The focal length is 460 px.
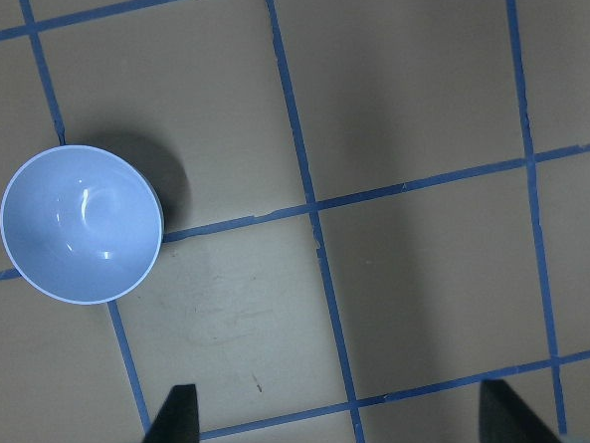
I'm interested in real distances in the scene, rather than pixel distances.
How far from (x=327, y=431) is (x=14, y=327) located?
0.376 meters

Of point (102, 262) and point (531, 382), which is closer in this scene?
point (102, 262)

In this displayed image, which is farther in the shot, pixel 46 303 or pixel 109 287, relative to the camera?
pixel 46 303

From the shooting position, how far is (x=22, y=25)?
0.471 m

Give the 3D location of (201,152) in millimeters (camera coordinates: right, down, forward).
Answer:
(-99, -73, 491)

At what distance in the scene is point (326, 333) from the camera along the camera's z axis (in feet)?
1.714

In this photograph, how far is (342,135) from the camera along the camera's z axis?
49.1 centimetres

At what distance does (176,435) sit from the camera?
12.1 centimetres

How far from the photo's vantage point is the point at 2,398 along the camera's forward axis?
529 mm

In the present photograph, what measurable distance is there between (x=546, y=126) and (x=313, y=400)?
1.307 feet

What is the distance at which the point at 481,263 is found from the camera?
513mm

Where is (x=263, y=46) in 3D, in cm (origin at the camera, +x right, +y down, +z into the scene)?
(-3.3, -18.0, 47.7)

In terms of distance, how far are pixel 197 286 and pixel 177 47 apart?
25.3cm

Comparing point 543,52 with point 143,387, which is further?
point 143,387

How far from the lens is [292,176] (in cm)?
49.6

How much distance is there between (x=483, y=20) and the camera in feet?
1.559

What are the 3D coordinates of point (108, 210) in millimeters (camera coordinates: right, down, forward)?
(-196, -12, 489)

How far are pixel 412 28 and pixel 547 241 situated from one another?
0.275 m

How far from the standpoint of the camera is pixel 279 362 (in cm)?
52.7

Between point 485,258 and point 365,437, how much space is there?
0.825 ft

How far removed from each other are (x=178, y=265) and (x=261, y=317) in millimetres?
108
